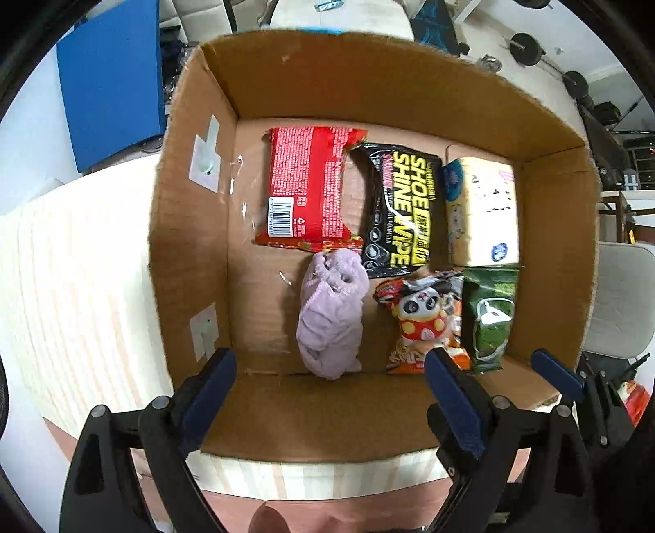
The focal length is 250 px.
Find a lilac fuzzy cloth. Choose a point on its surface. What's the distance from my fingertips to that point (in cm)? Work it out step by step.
Where the fingertips would meet: at (327, 345), depth: about 13.1 cm
Lilac fuzzy cloth: at (330, 320), depth: about 16.8 cm
Ahead = object depth - fingertip depth = 16.8 - 13.1 = 3.7 cm
Right of the fingertips: about 0.2 cm
Down from the fingertips: about -0.7 cm
Total distance = sqrt(ahead^2 + right^2 + down^2) = sqrt(3.7^2 + 0.2^2 + (-0.7)^2) = 3.8 cm
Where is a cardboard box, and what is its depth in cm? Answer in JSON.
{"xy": [193, 230], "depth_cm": 13.9}
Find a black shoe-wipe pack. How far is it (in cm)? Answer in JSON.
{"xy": [403, 213], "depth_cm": 18.8}
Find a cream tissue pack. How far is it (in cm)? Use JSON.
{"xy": [483, 213], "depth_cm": 17.1}
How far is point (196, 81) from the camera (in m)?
0.10
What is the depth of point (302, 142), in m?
0.16
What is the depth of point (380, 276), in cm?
21.0
